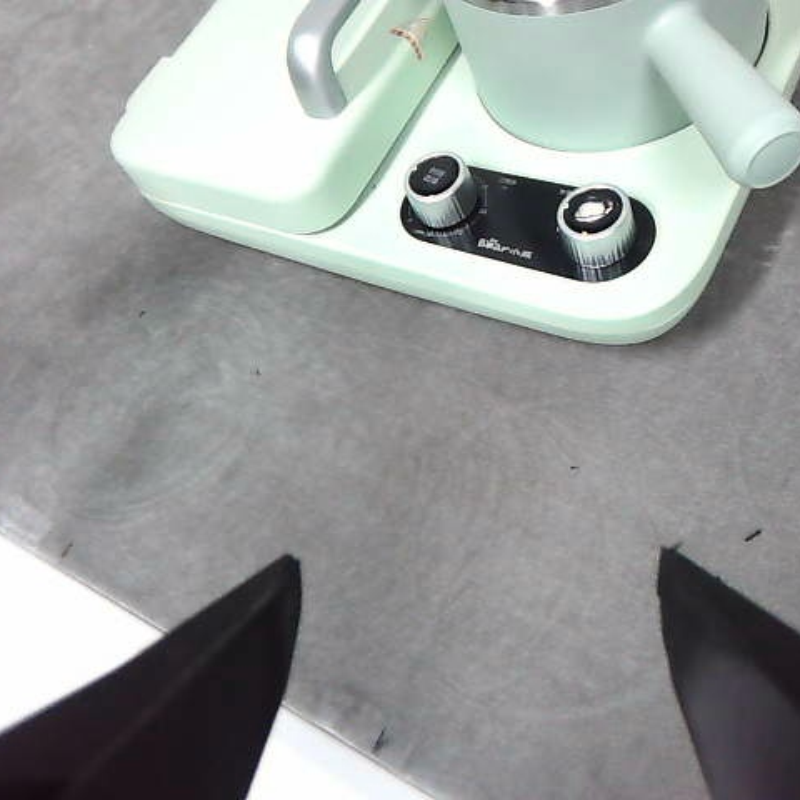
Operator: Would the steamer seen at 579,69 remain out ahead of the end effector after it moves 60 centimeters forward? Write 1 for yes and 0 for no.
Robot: 0
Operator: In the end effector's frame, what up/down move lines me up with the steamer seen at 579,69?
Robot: 8.7 centimeters up
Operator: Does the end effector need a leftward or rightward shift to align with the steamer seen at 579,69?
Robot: right
